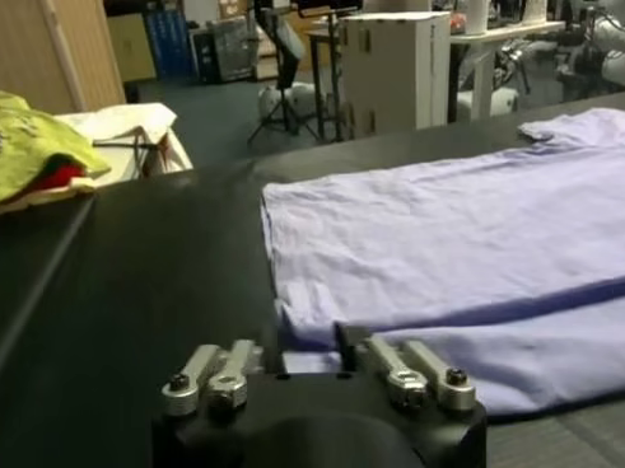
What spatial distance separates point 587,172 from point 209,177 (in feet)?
1.37

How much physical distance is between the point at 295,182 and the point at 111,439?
13.04 inches

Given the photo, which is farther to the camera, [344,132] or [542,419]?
[344,132]

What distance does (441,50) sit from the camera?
1268 mm

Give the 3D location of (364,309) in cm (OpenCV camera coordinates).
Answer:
(3.5, 5.1, 28.5)

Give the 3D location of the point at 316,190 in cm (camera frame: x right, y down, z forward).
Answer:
(0.3, -4.7, 44.8)

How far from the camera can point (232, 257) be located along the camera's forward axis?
14.25 inches

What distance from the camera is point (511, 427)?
204 millimetres

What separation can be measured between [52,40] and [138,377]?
1919 millimetres

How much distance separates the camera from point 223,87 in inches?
218.33

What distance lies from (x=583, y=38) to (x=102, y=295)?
6.075 ft

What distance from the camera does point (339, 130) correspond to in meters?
2.27

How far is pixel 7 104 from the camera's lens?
61.2 centimetres

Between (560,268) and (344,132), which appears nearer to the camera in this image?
(560,268)

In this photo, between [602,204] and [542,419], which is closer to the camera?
[542,419]

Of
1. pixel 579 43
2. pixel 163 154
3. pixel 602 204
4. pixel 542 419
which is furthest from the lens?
pixel 579 43

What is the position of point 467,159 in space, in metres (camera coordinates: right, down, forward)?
(0.175, -0.084, 0.484)

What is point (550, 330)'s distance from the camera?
0.827 ft

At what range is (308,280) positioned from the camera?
310 mm

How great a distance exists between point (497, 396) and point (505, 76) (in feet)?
7.52

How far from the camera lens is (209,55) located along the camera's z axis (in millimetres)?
6102

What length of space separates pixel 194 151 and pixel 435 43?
2431 millimetres

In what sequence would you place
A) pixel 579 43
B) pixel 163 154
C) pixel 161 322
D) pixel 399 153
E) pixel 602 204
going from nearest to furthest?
pixel 161 322
pixel 602 204
pixel 399 153
pixel 163 154
pixel 579 43
